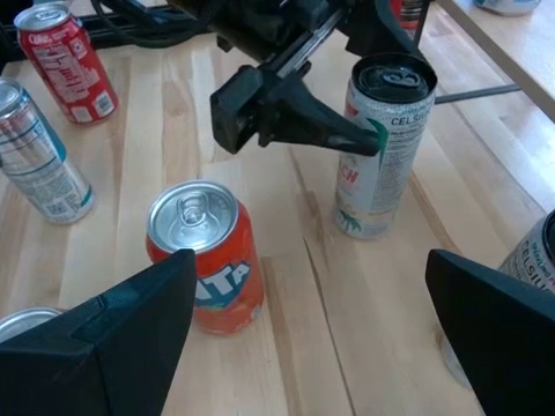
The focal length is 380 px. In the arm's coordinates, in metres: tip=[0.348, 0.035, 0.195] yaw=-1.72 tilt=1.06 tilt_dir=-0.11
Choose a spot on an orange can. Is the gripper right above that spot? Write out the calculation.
Orange can: pixel (199, 221)
Where the gripper would land: (323, 412)
Offset right in the picture ≈ -0.066 m
Offset up in the picture ≈ 0.077 m
Picture right, in the arm's axes = (cos(yaw), sin(yaw)) = (cos(-1.72), sin(-1.72)) = (-0.149, -0.989)
Picture up, in the arm's axes = (-sin(yaw), cos(yaw)) = (0.989, -0.149)
Move = offset right × picture right + offset up × picture up = -0.066 × (-0.149, -0.989) + 0.077 × (0.989, -0.149) = (0.086, 0.054) m
New position = tip + move = (0.348, 0.035) + (0.086, 0.054) = (0.434, 0.089) m
Length of the move = √(0.086² + 0.054²) = 0.102 m
Lined up (within 0.02 m)? 0.102 ≥ 0.02, so no
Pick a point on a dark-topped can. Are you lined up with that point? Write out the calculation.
Dark-topped can: pixel (392, 86)
Where the gripper would land: (323, 412)
Offset right in the picture ≈ 0.054 m
Offset up in the picture ≈ 0.153 m
Picture right, in the arm's axes = (cos(yaw), sin(yaw)) = (cos(-1.72), sin(-1.72)) = (-0.149, -0.989)
Picture up, in the arm's axes = (-sin(yaw), cos(yaw)) = (0.989, -0.149)
Move = offset right × picture right + offset up × picture up = 0.054 × (-0.149, -0.989) + 0.153 × (0.989, -0.149) = (0.143, -0.076) m
New position = tip + move = (0.348, 0.035) + (0.143, -0.076) = (0.491, -0.041) m
Length of the move = √(0.143² + (-0.076)²) = 0.162 m
Lined up (within 0.02 m)? 0.162 ≥ 0.02, so no
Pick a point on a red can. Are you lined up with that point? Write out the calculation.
Red can: pixel (52, 35)
Where the gripper would land: (323, 412)
Offset right in the picture ≈ -0.251 m
Offset up in the picture ≈ 0.315 m
Picture right, in the arm's axes = (cos(yaw), sin(yaw)) = (cos(-1.72), sin(-1.72)) = (-0.149, -0.989)
Picture up, in the arm's axes = (-sin(yaw), cos(yaw)) = (0.989, -0.149)
Move = offset right × picture right + offset up × picture up = -0.251 × (-0.149, -0.989) + 0.315 × (0.989, -0.149) = (0.349, 0.201) m
New position = tip + move = (0.348, 0.035) + (0.349, 0.201) = (0.697, 0.236) m
Length of the move = √(0.349² + 0.201²) = 0.403 m
Lined up (within 0.02 m)? 0.403 ≥ 0.02, so no
